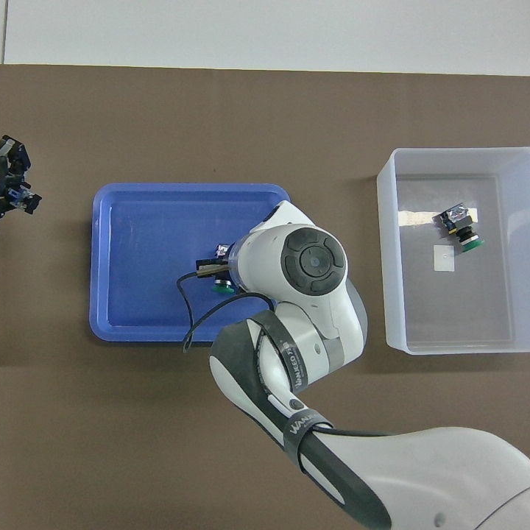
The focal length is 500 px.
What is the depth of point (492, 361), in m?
0.858
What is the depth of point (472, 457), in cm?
39.1
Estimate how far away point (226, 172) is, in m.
0.901
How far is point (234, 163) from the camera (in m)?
0.904
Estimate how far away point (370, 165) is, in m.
0.906
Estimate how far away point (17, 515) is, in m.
0.820
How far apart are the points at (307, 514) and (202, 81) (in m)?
0.773
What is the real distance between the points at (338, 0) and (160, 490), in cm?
94.4
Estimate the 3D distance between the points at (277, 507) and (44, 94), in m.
0.828
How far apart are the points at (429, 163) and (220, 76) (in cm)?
40.8
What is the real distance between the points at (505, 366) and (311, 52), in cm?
65.5
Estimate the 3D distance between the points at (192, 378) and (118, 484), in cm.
20.8
